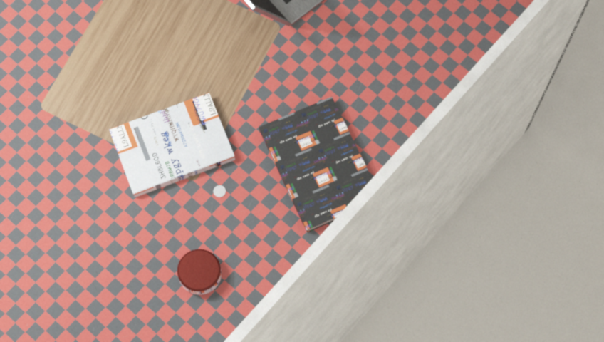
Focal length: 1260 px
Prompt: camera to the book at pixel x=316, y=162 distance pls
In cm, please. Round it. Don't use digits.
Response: two hundred fifty-three centimetres

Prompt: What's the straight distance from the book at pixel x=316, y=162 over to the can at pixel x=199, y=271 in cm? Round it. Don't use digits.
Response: thirty-two centimetres

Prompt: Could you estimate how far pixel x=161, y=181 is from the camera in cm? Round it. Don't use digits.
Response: two hundred fifty-one centimetres

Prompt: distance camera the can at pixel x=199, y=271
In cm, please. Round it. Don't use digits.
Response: two hundred forty-four centimetres

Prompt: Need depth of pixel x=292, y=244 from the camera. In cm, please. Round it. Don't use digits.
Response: two hundred forty-nine centimetres

